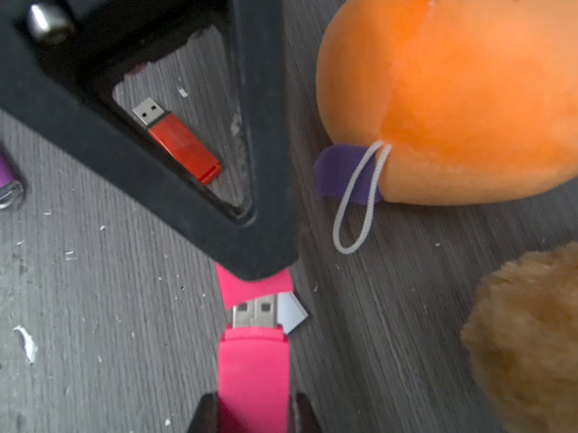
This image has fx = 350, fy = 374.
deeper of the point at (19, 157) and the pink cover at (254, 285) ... point at (19, 157)
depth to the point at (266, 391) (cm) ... 8.8
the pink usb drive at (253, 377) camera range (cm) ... 8.8
